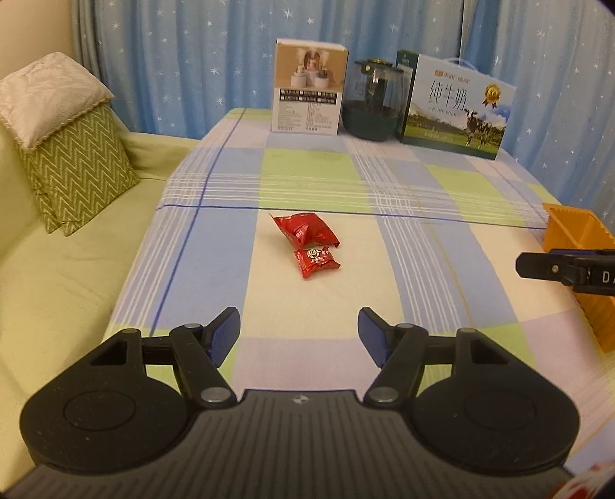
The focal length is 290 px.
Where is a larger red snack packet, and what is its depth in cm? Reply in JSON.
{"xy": [304, 229], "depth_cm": 28.1}
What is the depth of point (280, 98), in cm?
49.9
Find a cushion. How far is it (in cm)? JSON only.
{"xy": [80, 169], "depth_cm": 73.8}
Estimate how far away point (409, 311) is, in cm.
25.4
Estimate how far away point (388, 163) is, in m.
0.477
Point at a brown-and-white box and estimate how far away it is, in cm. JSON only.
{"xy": [310, 70], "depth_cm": 46.5}
